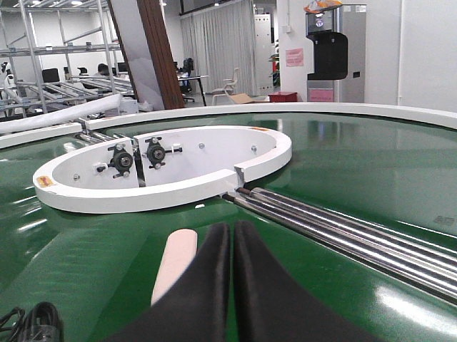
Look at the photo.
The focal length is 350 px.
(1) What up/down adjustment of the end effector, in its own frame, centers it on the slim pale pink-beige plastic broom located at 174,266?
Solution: Down: 6.6 inches.
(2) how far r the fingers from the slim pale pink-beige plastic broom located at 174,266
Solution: 10.6 inches.
